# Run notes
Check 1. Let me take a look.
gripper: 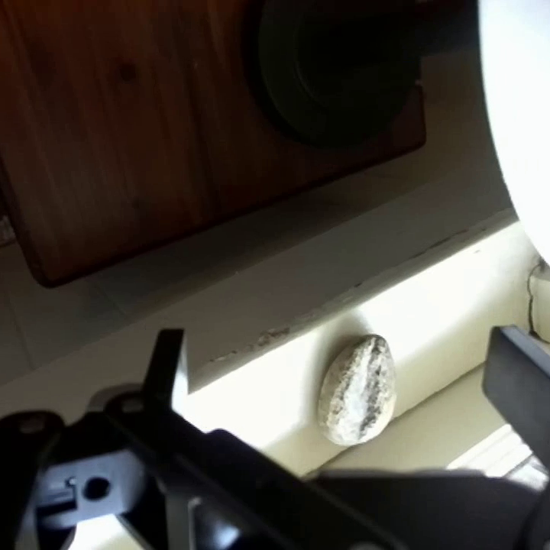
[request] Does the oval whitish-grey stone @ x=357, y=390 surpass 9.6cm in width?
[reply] No
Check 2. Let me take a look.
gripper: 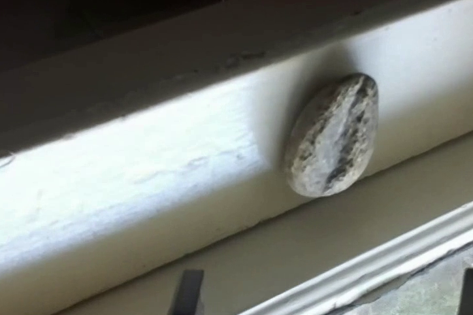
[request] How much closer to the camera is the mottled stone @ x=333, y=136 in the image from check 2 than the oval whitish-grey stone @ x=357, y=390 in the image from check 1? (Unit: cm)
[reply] 7.0cm
